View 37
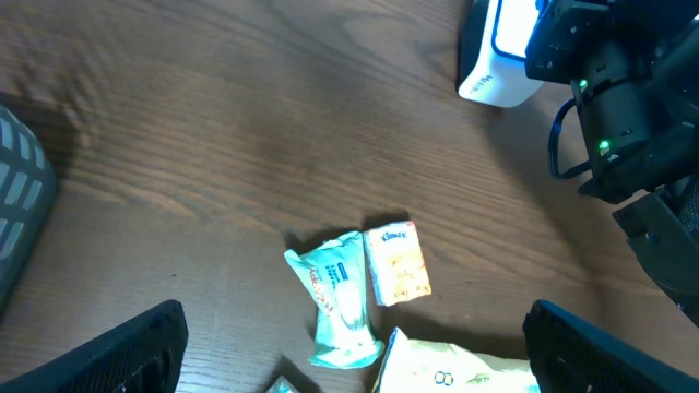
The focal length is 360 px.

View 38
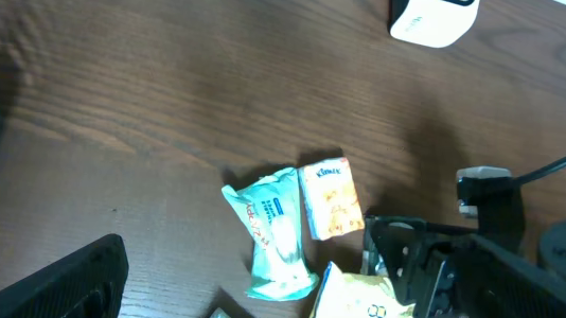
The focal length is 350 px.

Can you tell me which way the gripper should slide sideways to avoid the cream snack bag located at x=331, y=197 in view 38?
left
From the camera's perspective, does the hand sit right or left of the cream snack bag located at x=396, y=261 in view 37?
left
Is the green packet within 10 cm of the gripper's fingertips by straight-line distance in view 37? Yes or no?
no
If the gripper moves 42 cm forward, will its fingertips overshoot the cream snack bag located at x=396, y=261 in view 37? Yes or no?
yes
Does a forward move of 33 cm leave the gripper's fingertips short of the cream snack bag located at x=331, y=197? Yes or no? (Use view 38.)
no
